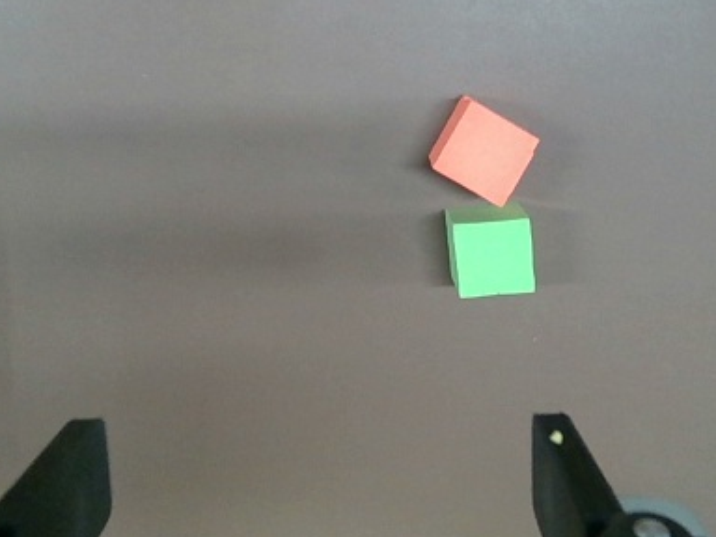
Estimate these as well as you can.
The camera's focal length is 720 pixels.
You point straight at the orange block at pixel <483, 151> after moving 9.9 centimetres to the right and 2.5 centimetres up.
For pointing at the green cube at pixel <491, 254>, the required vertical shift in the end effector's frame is down.
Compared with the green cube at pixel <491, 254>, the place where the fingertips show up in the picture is lower.
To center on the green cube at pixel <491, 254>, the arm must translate right.
